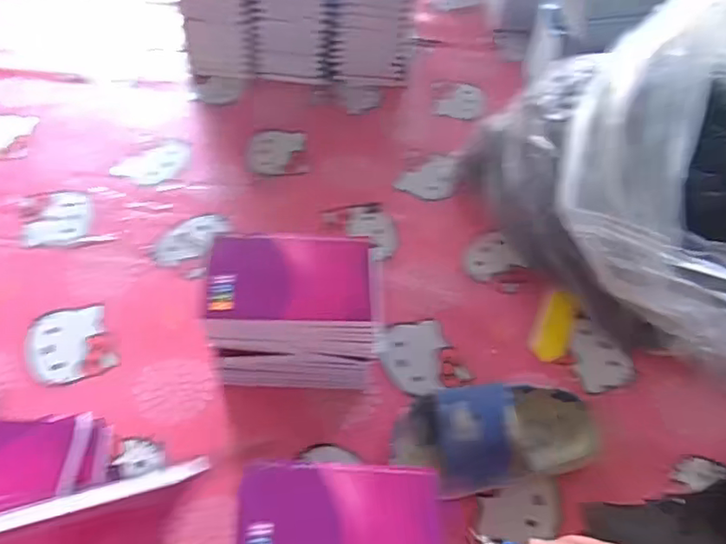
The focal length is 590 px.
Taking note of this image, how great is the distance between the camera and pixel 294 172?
712mm

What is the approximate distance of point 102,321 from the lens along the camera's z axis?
0.553 meters

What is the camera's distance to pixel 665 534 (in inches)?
18.69

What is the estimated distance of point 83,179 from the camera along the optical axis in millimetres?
655

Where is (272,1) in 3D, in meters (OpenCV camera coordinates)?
(-0.110, -0.330, 0.717)

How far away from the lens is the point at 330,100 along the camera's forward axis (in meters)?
0.791

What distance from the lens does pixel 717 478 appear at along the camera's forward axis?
0.503 metres

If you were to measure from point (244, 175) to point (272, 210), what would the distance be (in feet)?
0.194

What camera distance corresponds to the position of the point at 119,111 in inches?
28.39

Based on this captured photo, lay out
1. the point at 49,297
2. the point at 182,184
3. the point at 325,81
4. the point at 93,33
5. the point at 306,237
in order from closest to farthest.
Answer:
the point at 306,237 → the point at 49,297 → the point at 182,184 → the point at 325,81 → the point at 93,33

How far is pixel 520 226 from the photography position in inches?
23.96

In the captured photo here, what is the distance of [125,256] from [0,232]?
0.431 feet

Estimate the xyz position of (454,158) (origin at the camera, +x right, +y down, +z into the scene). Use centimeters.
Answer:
(11.1, -13.8, 71.6)

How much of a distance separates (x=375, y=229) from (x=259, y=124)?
0.224 metres

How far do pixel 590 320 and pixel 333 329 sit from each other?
27.5 cm

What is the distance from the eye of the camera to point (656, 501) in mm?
487

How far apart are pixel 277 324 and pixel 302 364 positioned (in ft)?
0.217

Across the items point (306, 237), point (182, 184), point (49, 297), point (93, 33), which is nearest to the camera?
point (306, 237)

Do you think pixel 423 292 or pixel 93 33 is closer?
pixel 423 292

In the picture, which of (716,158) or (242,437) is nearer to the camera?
(242,437)

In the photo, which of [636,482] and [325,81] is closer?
[636,482]

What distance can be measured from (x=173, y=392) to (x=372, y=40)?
495 mm

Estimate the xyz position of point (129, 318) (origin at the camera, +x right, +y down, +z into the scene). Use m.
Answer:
(-0.221, 0.044, 0.558)
